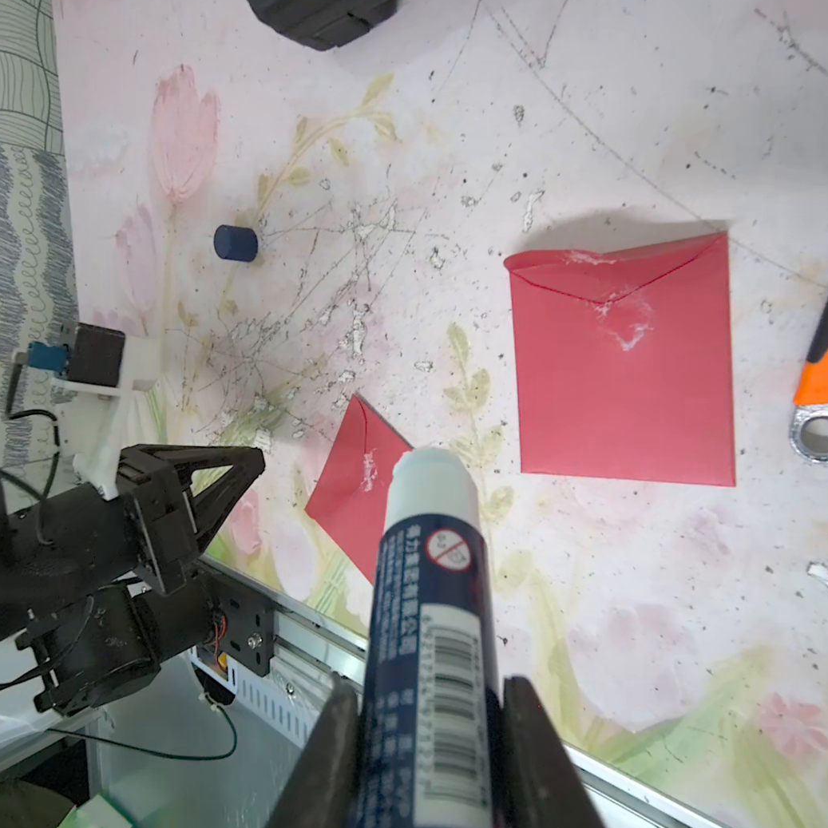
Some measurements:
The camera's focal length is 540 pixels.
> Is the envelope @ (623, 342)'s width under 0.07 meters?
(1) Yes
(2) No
(2) No
